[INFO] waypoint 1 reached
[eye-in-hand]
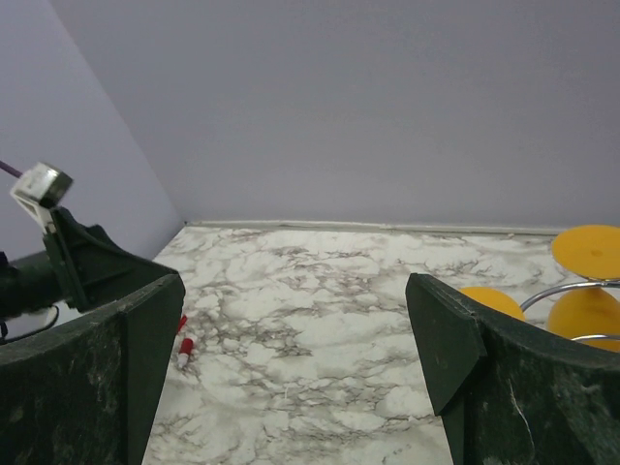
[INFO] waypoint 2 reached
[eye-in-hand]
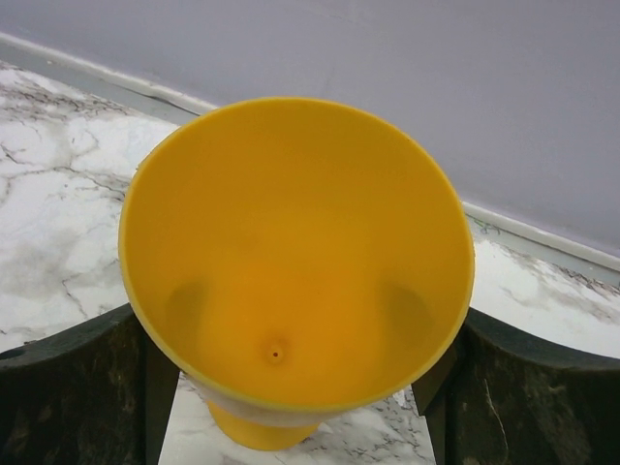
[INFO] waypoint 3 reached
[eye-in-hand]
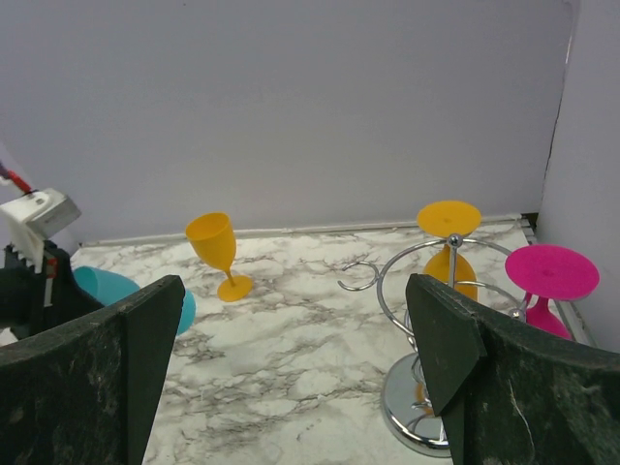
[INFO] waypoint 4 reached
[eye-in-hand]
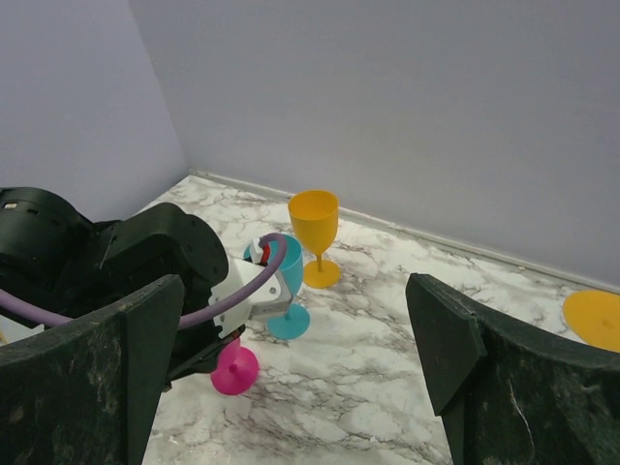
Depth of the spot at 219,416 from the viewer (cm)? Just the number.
54.2
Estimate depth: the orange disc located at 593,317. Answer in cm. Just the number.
33.3
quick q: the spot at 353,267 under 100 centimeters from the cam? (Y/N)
Y.
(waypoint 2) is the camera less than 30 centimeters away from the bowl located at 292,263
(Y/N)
Y.
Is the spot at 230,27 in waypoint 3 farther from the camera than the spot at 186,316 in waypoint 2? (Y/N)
Y.
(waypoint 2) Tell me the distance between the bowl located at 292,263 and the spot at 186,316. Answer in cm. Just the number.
4.5
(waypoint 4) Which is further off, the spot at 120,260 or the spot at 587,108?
spot at 587,108
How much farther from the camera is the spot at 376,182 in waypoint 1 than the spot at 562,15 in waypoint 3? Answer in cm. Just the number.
22.6
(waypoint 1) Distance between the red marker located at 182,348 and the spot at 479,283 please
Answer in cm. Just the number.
55.1
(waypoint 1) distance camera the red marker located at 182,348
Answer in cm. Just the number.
71.1
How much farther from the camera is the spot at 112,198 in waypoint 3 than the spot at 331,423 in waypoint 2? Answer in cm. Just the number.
74.2
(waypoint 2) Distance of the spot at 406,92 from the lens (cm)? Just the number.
28.1
